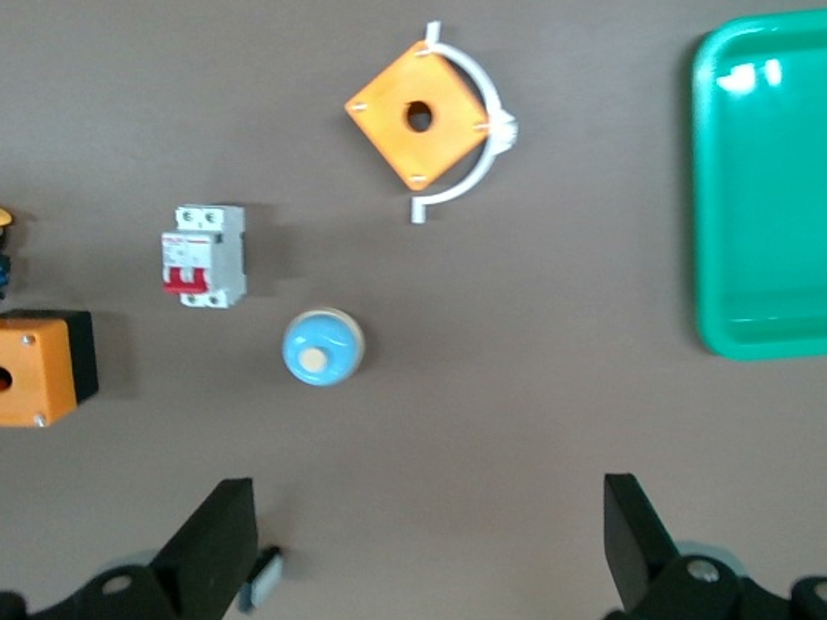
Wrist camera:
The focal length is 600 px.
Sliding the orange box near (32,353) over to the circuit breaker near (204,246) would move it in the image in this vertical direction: up.
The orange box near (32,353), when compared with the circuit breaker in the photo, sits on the left.
